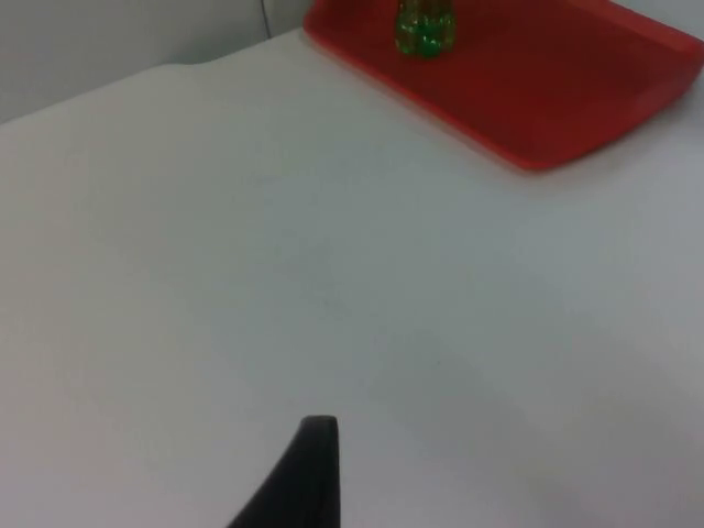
The distance from the camera to the point at (381, 254) is 52.8 centimeters.
Along the camera's viewing axis, the point at (534, 18) is 72.7 centimeters out.
In camera coordinates, the point at (290, 144) has a depth of 62.5 centimeters.
Of the point at (549, 480) and the point at (48, 136), the one nearer the lens is the point at (549, 480).
The estimated depth of the point at (510, 494) from the camera is 39.8 centimeters.
The straight-line distance between the point at (48, 136) and the point at (549, 480) is 54.9 centimeters.
